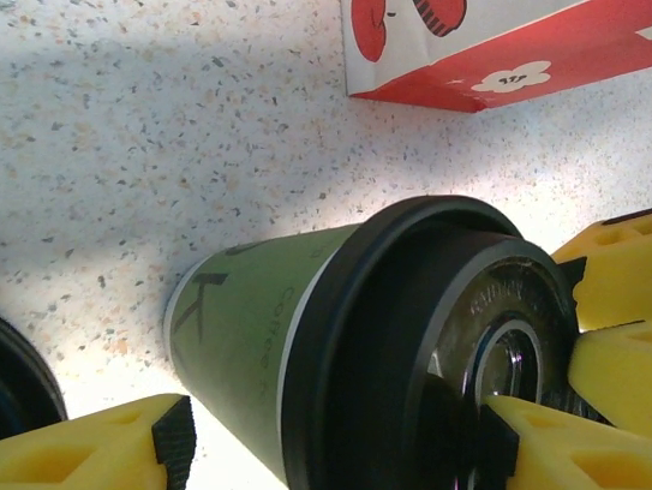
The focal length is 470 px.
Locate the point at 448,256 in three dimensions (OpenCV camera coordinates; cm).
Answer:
(2.4, 0.2, 9.0)

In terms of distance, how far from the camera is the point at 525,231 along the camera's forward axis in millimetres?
337

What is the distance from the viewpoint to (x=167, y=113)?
0.578ft

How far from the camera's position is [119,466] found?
0.064m

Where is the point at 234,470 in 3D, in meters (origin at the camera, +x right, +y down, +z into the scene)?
(-0.038, 0.094, 0.193)

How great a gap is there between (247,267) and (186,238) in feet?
0.187

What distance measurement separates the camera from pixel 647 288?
0.490ft

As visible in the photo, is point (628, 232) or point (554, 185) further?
point (554, 185)

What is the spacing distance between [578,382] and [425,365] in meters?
0.059

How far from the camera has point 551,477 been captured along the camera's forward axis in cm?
6.2

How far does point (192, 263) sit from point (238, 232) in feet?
0.078

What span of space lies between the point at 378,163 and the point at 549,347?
15.2 centimetres

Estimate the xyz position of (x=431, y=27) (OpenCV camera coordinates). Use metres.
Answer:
(0.043, -0.089, 0.190)

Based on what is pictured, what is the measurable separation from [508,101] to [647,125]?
1.108 ft

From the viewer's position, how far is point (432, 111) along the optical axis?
10.75 inches

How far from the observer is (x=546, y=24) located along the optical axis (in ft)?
0.530

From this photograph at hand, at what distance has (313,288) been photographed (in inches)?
3.67

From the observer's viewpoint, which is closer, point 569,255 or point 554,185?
point 569,255

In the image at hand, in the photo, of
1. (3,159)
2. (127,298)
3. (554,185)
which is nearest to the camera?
(3,159)

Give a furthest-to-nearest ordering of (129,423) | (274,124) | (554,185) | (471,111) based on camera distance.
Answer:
(554,185) > (471,111) > (274,124) > (129,423)

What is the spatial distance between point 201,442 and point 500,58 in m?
0.197

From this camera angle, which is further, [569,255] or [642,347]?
[569,255]

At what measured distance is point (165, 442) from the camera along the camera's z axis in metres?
0.079
